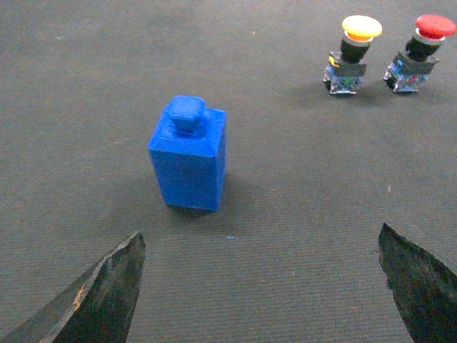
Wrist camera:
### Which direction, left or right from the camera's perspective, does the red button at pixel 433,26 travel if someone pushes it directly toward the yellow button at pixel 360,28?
left

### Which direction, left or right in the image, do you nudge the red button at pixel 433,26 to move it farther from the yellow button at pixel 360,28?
right

